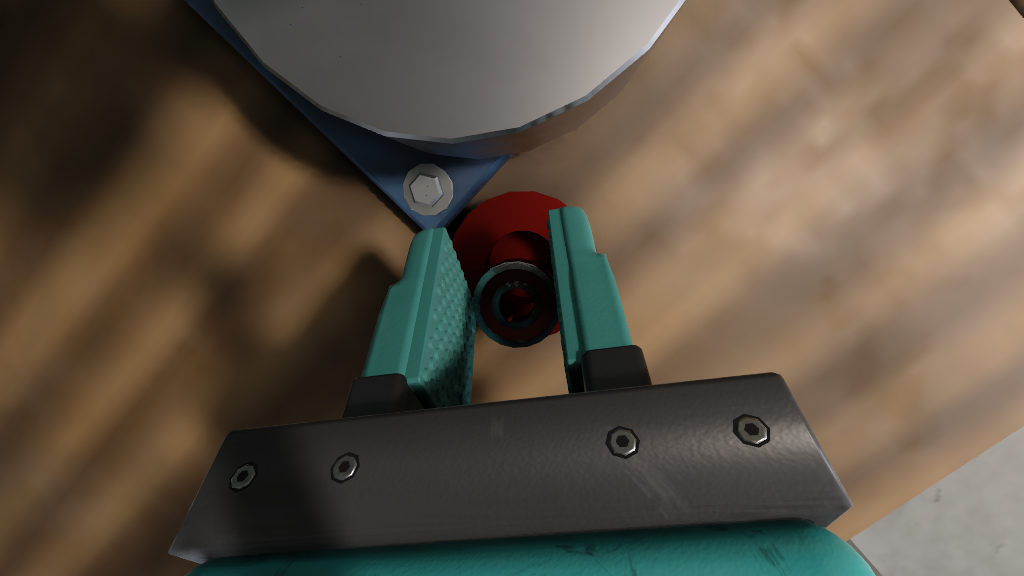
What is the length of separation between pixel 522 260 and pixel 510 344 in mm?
29

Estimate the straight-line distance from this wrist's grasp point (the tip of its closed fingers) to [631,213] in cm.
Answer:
7.0

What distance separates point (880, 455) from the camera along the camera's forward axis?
185 millimetres

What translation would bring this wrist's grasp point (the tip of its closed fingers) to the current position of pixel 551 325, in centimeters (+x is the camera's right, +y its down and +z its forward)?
(1.5, 2.0, 0.7)

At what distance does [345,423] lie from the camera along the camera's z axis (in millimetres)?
71

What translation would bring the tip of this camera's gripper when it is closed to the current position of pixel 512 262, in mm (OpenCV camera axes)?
(1, -1, 4)

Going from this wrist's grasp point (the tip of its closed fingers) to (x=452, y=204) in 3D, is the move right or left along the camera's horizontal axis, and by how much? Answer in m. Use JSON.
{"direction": "left", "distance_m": 0.023}

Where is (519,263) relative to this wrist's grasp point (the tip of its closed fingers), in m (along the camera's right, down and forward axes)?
(0.004, -0.001, 0.004)

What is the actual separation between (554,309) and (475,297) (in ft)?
0.088

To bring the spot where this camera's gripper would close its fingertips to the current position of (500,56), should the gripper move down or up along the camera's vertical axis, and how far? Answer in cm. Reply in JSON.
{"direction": "up", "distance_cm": 5.4}

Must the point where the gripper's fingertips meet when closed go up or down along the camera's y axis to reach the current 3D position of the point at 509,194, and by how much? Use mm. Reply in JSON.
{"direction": "up", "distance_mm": 29}

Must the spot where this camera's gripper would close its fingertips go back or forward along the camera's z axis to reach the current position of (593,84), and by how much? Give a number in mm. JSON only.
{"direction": "back", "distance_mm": 22}

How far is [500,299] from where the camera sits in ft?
0.465

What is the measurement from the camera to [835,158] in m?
0.162

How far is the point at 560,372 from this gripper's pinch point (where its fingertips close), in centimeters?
7.9

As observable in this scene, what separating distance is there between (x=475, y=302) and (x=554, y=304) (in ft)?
0.087

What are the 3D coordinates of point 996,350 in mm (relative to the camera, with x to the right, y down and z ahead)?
(202, 26, 171)

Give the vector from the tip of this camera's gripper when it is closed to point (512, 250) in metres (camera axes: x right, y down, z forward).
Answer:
(0.001, -0.009, 0.045)

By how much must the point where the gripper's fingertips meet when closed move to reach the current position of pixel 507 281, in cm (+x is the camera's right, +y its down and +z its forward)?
(0.0, 0.5, 0.6)

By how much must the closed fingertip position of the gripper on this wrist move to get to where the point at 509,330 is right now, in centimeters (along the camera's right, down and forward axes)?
(0.0, 2.2, 0.9)
